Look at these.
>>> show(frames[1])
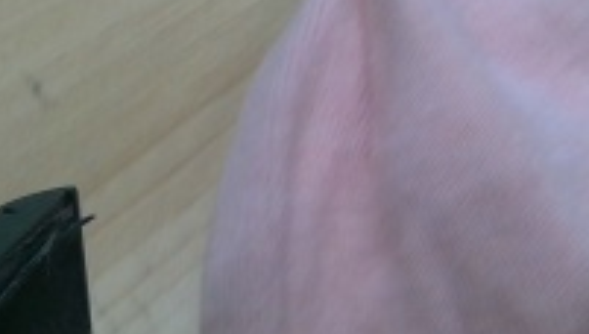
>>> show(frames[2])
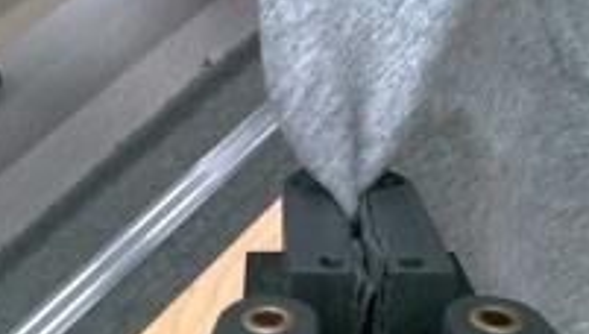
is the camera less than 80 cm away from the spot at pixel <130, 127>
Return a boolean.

false

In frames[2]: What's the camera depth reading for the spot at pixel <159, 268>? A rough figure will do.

The spot at pixel <159, 268> lies at roughly 125 cm from the camera.

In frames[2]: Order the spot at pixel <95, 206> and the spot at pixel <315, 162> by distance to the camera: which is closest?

Of the spot at pixel <315, 162> and the spot at pixel <95, 206>, the one nearer the lens is the spot at pixel <315, 162>.

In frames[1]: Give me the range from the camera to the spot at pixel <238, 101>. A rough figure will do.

Measured from the camera, the spot at pixel <238, 101> is 19 cm away.

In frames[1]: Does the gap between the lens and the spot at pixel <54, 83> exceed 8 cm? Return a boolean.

true

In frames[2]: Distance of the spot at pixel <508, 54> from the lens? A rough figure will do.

The spot at pixel <508, 54> has a depth from the camera of 13 cm.

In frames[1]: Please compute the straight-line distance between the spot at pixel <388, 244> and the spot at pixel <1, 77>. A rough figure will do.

As the crow flies, the spot at pixel <388, 244> to the spot at pixel <1, 77> is 13 cm.

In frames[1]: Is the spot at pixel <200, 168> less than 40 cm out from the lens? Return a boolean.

true

